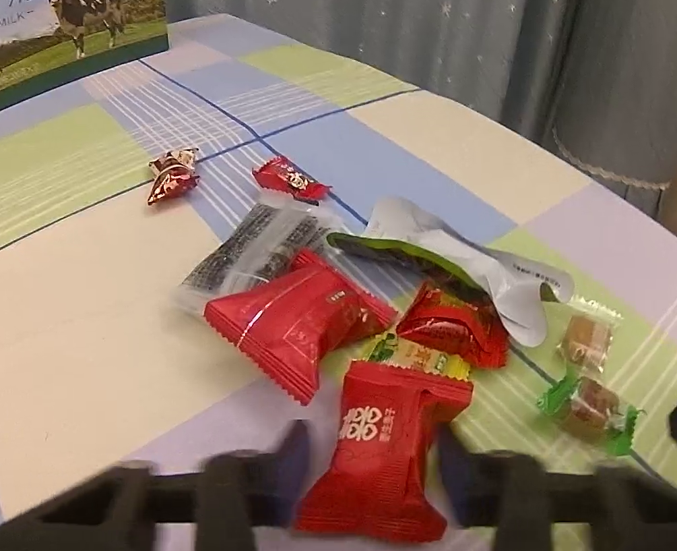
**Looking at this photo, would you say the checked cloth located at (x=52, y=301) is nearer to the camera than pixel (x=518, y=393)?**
No.

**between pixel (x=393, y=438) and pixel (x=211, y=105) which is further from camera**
Pixel (x=211, y=105) is the farther one.

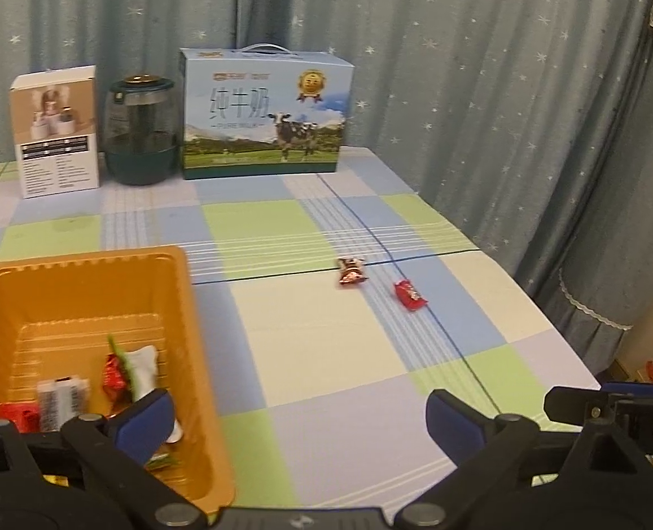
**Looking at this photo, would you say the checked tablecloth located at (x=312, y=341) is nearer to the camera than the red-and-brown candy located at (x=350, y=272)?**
Yes.

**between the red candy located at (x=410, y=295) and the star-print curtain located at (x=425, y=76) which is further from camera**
The star-print curtain is the farther one.

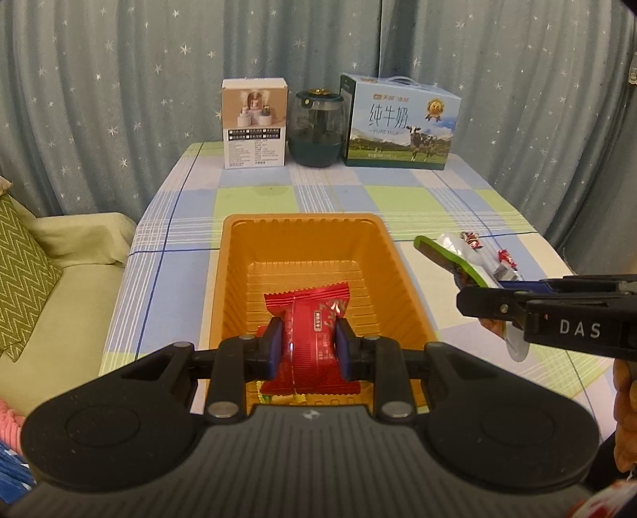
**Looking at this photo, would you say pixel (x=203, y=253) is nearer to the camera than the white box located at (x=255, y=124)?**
Yes.

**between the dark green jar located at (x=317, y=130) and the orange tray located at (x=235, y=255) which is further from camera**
The dark green jar is the farther one.

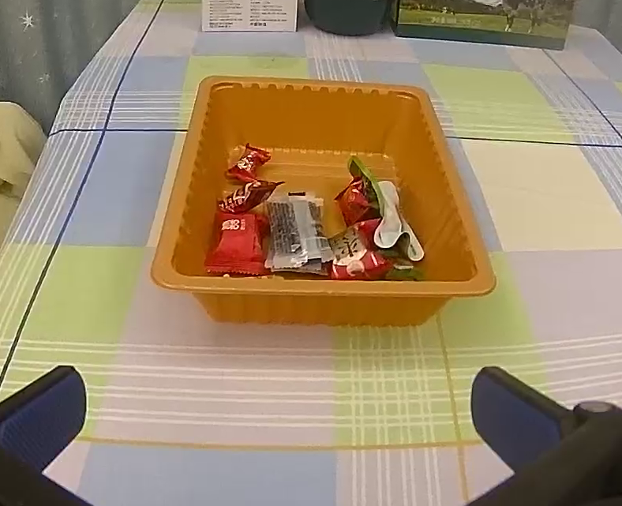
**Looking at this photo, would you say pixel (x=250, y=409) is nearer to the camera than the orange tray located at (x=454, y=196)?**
Yes.

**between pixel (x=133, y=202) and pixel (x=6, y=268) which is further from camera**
Pixel (x=133, y=202) is the farther one.

